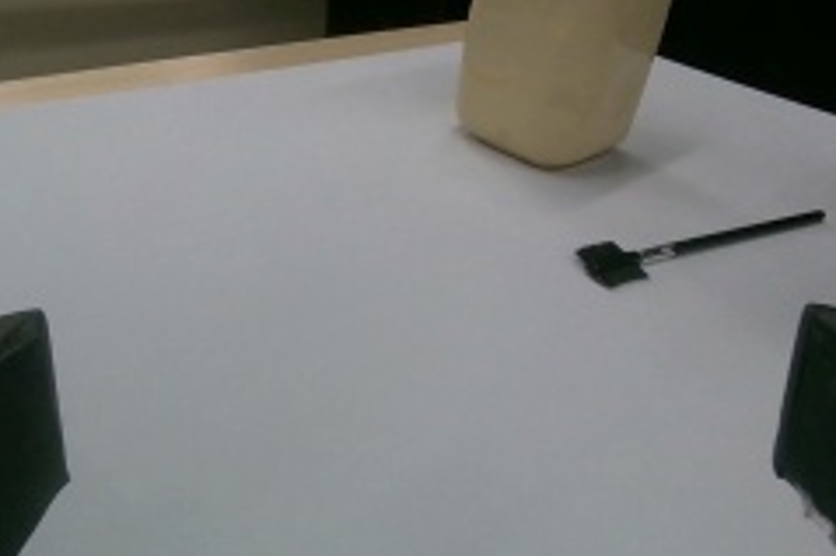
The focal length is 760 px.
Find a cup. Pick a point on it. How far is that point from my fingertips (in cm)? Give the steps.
Where the fingertips would meet: pixel (408, 338), depth ≈ 11.4 cm
Cup: pixel (564, 40), depth ≈ 36.7 cm
Ahead = object depth - fingertip depth = 36.7 - 11.4 = 25.3 cm
Right of the fingertips ≈ 9.7 cm
Down from the fingertips ≈ -12.8 cm
Straight-line distance = √(ahead² + right² + down²) = √(25.3² + 9.7² + (-12.8)²) = 30.0 cm
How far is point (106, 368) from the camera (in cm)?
24.3
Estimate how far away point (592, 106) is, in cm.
38.7
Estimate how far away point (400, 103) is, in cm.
47.5
